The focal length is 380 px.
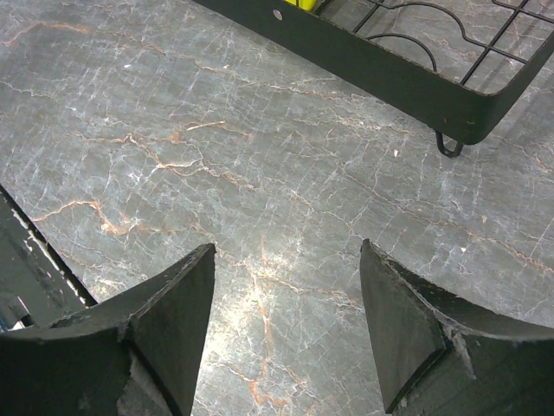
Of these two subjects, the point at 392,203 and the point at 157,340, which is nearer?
the point at 157,340

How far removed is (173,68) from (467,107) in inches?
10.21

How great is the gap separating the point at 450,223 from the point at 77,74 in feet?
1.22

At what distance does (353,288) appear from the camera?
0.788 ft

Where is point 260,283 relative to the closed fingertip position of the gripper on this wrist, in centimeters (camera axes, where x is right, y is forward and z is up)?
(-1.5, 10.8, -3.5)

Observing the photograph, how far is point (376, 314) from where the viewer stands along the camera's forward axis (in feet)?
0.39

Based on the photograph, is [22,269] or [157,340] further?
[22,269]

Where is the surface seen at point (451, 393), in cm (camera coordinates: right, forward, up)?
(3.1, 6.4, -3.2)

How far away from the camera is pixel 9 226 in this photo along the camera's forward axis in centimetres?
33.4

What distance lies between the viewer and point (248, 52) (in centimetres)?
32.9

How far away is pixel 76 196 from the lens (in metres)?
0.33

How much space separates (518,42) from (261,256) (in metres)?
0.24

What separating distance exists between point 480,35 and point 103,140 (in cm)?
32.4

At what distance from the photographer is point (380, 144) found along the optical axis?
0.27 metres

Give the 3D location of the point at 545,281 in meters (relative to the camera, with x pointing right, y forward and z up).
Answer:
(0.158, 0.212, -0.043)

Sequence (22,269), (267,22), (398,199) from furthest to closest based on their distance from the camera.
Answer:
(22,269), (267,22), (398,199)

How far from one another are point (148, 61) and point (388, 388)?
0.35 m

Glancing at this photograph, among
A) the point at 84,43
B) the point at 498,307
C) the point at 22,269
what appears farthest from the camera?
the point at 84,43

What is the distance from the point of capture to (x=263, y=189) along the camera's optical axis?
281mm

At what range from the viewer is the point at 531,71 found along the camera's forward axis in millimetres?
210

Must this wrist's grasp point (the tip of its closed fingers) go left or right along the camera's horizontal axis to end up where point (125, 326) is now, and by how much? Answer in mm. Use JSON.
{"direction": "left", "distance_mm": 33}

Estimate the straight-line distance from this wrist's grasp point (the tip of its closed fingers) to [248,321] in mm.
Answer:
120

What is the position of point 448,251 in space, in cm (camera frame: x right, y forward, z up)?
(10.9, 23.2, -2.8)

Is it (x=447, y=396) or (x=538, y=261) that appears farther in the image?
(x=538, y=261)

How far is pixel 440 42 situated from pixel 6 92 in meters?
0.42

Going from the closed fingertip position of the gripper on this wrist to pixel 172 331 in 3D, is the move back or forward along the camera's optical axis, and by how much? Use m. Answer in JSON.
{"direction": "back", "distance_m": 0.054}

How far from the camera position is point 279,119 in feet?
0.98
